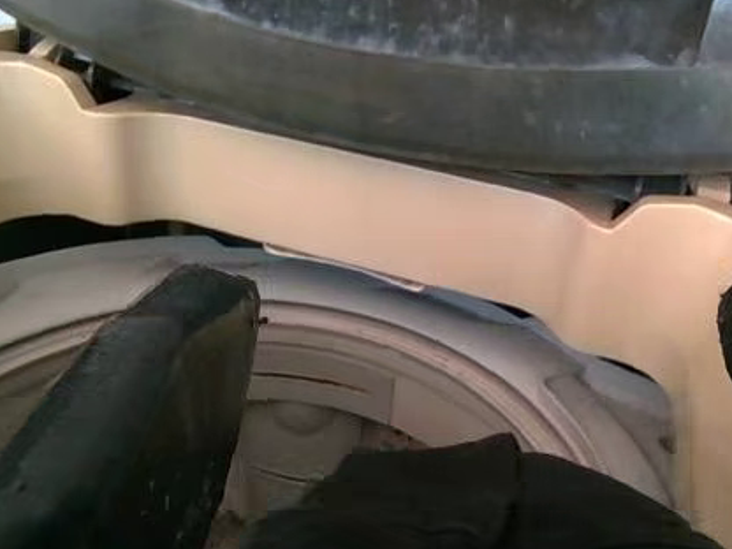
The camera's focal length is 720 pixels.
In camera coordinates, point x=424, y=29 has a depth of 0.327 metres.
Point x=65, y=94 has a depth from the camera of 0.399 metres.
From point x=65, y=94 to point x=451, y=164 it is 0.217 metres.
